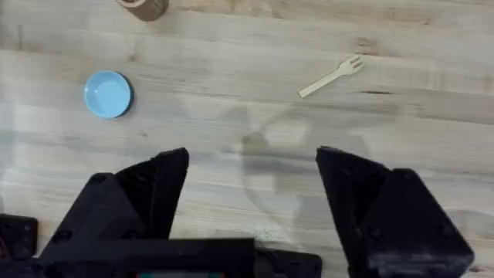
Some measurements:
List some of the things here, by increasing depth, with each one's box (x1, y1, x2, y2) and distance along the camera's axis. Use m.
wooden fork: [299, 56, 364, 98]; 0.452 m
light blue bowl: [84, 71, 132, 119]; 0.476 m

